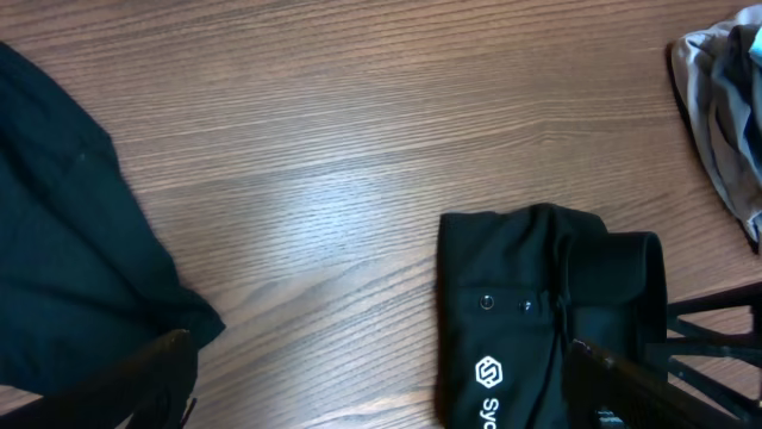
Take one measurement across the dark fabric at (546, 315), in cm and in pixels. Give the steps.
Physical size ≈ 17.5 cm
Endpoints: (443, 318), (663, 313)
Size in the image = √((663 − 443)² + (318 − 313)²) = 220 px
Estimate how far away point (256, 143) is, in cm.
33.2
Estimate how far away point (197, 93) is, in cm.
32.3
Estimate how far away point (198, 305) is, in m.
0.301
